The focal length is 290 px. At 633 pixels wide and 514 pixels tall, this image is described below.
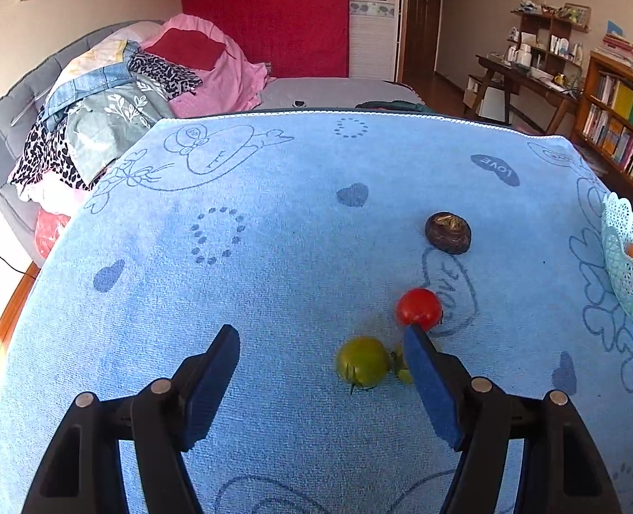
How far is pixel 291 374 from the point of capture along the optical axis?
0.162 m

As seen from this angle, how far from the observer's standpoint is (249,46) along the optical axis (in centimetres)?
230.7

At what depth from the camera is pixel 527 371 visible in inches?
6.00

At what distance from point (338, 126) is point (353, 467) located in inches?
15.67

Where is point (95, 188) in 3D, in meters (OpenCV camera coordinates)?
(-0.295, -0.090, 0.293)

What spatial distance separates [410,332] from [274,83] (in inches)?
85.15

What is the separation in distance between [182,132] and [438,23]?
562.2cm

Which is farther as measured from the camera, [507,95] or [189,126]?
[507,95]

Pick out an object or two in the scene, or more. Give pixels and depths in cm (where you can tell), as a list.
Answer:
- dark brown fruit (448,233): 21.4 cm
- blue cloth (240,281): 20.4 cm
- basket (628,244)
- red tomato (419,309): 17.0 cm

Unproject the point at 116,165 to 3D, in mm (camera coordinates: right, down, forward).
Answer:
(-287, -130, 324)

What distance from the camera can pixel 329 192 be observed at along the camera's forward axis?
0.889 feet

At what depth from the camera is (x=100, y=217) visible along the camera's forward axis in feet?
0.821

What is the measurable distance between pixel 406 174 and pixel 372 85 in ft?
6.095

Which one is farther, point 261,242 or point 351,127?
point 351,127

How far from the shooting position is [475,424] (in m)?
0.058

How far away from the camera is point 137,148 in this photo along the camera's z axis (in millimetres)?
347

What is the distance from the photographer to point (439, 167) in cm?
30.9

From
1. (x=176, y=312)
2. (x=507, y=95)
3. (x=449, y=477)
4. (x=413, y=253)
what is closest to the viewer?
(x=449, y=477)
